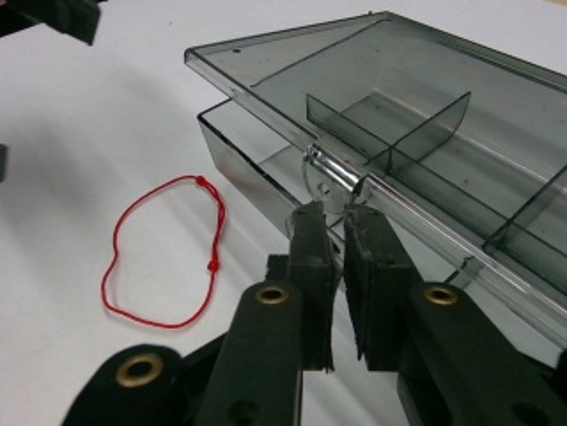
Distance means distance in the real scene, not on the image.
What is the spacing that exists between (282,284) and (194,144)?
17.8cm

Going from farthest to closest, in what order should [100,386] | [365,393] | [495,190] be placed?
[495,190] → [365,393] → [100,386]

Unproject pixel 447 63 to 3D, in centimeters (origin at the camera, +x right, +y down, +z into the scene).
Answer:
(8.5, -7.8, 19.5)

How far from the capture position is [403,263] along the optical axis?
0.073 m

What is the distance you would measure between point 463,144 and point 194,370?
7.49 inches

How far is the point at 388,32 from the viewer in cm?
21.0

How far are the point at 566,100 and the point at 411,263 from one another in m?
0.139

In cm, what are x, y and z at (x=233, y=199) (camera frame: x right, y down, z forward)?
(-2.6, -0.7, 20.1)

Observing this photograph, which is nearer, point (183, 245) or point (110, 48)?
point (183, 245)

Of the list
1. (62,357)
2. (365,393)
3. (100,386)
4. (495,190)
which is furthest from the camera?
(495,190)

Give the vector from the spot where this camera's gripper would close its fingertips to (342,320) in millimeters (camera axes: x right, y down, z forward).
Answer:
(9, 34, 39)

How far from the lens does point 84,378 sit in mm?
150

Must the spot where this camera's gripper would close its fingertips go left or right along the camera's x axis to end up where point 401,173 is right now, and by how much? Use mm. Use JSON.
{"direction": "right", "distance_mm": 40}

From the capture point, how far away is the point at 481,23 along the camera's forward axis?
0.939 ft

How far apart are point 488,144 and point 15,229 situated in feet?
0.831

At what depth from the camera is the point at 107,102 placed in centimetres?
27.4

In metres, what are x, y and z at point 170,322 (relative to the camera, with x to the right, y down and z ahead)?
(-0.046, 0.045, 0.161)

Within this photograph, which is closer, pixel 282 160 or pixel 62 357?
pixel 62 357

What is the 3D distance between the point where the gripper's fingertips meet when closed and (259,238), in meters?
0.075

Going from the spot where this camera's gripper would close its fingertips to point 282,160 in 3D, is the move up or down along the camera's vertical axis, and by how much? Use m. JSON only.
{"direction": "up", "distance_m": 0.037}

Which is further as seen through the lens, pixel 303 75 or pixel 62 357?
pixel 303 75

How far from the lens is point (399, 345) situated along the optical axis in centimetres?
7.4

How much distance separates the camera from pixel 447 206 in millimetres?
163

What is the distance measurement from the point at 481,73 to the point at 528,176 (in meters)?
0.056

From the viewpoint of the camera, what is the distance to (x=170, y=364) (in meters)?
0.058

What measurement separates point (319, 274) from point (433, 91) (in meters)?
0.178

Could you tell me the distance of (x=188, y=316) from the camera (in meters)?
0.162
